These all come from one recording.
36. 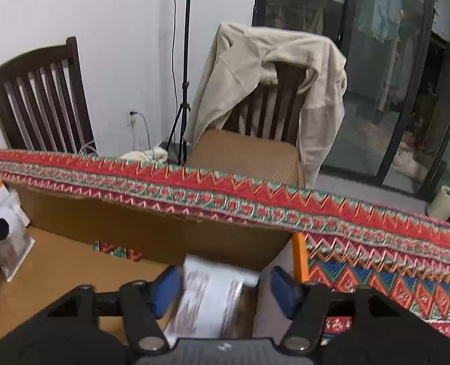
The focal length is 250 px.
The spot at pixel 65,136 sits 79.2 centimetres from the camera.
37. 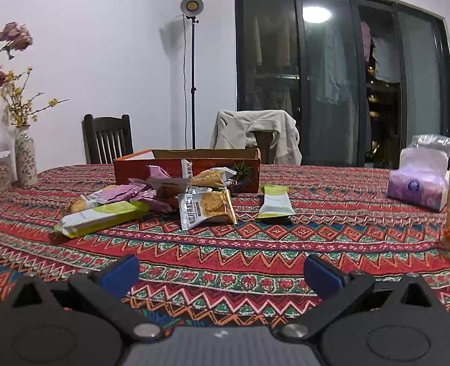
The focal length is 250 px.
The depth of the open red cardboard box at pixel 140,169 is 52.9 centimetres.
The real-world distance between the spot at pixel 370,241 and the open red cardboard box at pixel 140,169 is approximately 45.8 centimetres.
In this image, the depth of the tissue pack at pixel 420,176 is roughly 40.3 centimetres.
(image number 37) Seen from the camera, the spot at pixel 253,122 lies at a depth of 147.8 centimetres.
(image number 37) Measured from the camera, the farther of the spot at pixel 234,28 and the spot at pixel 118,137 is the spot at pixel 234,28.
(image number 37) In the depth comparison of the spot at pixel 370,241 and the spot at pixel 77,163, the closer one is the spot at pixel 370,241.
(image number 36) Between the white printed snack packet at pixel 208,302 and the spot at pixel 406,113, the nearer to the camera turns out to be the white printed snack packet at pixel 208,302.
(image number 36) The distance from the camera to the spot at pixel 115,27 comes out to 96.5 centimetres.
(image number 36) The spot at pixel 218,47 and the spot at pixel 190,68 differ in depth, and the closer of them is the spot at pixel 218,47.
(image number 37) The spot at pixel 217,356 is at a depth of 4.5 centimetres.
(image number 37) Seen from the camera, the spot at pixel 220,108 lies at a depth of 211.4 centimetres.
